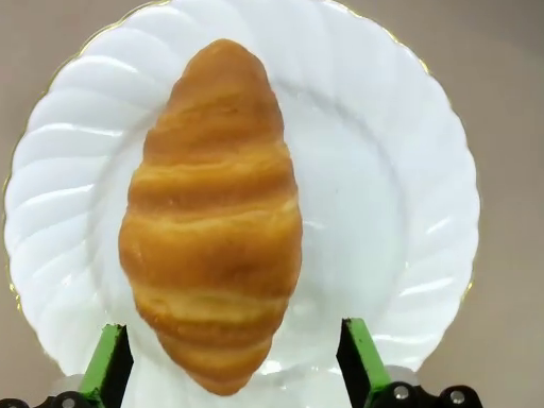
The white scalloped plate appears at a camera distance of 0.153 metres.
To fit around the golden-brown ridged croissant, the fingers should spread 0.065 metres.
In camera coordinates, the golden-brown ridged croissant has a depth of 0.125 metres.
